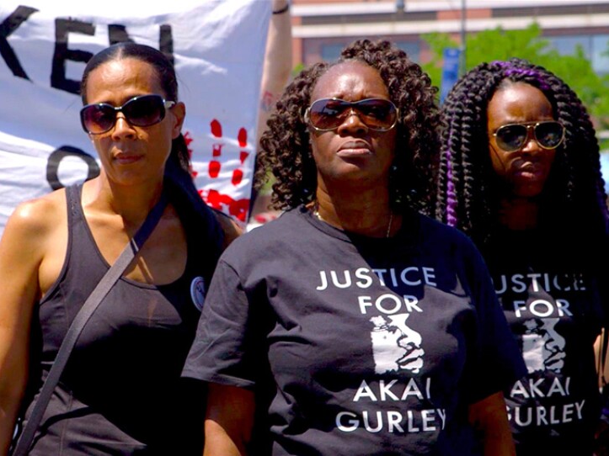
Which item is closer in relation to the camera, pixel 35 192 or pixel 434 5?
pixel 35 192

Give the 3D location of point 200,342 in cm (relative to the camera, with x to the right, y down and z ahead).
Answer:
(-24, 27, 266)

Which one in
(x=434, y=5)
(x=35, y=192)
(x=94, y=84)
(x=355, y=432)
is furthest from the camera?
(x=434, y=5)

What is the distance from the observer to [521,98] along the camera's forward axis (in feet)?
11.5

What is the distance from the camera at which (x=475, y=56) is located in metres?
34.4

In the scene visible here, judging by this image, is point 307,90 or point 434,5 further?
point 434,5

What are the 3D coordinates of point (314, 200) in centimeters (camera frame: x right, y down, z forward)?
(3, -7, 294)

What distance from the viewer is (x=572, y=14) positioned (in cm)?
5828

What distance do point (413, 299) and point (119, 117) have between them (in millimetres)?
943

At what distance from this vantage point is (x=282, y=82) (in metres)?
5.23

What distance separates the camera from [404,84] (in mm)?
2904

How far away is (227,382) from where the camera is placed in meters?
2.62

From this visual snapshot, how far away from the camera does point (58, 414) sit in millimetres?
2925

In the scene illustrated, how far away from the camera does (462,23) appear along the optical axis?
3316 cm

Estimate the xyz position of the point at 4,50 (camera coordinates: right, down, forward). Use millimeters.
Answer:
(-1163, -691, 4418)

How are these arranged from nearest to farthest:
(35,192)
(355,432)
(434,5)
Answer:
(355,432) < (35,192) < (434,5)

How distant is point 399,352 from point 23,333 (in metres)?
1.01

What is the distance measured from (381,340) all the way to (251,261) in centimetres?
36

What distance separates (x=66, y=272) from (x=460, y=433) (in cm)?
108

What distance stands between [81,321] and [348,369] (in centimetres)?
75

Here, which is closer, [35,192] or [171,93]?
[171,93]

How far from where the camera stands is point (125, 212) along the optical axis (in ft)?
10.3

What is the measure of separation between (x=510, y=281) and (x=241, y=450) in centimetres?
109
